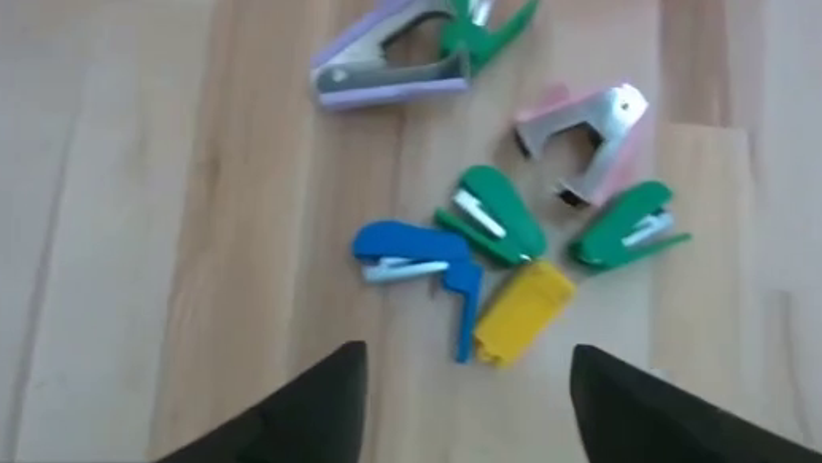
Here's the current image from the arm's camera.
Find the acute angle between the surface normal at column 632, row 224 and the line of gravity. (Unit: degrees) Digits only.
8
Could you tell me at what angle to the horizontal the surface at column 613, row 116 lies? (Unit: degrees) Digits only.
12
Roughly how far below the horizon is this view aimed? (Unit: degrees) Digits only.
78
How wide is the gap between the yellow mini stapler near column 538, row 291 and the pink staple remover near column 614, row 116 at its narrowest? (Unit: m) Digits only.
0.022
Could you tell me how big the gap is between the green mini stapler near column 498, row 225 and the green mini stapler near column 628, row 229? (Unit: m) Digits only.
0.011
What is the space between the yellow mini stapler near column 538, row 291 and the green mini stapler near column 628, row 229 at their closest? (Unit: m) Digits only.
0.010
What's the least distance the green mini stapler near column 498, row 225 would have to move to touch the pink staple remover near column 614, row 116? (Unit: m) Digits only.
0.010
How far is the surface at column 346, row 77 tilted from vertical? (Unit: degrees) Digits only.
81
